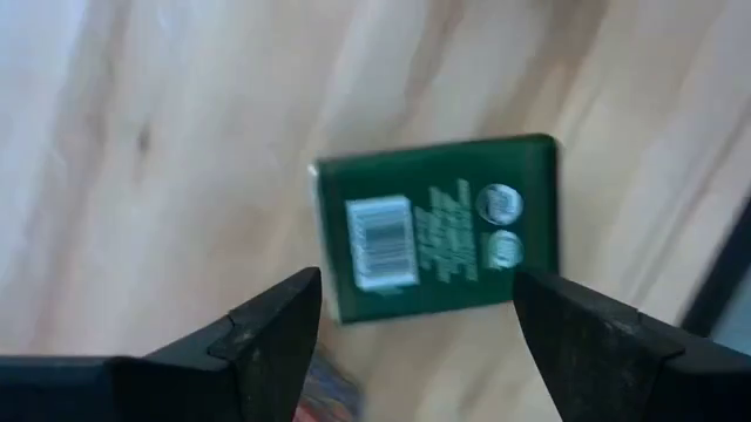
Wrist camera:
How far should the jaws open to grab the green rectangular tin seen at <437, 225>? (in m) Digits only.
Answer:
0.078
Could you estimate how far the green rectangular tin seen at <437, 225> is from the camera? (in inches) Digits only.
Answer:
4.9
